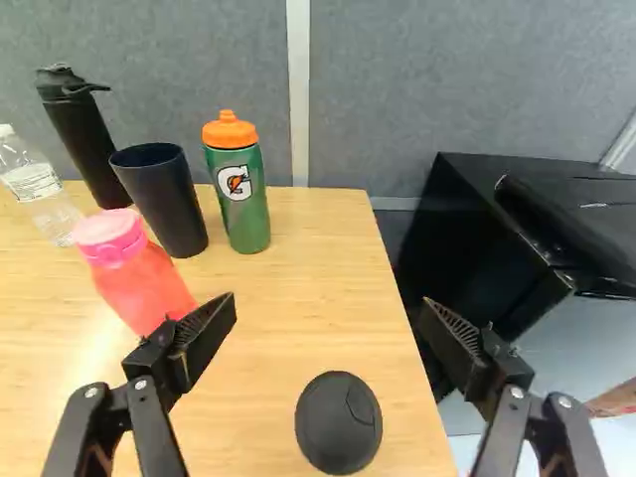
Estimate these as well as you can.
Comparing the spot at (288,47) with the spot at (466,343), the nearer to the camera is the spot at (466,343).
Checking the spot at (175,126) against the spot at (464,329), the farther from the camera turns out to be the spot at (175,126).
Of the spot at (503,25) and the spot at (99,219), the one with the larger depth is the spot at (503,25).
Seen from the camera, the spot at (443,456) lies at a depth of twenty-five centimetres.
The distance separating the spot at (175,126) and the spot at (443,456) is roughly seventy-six centimetres.
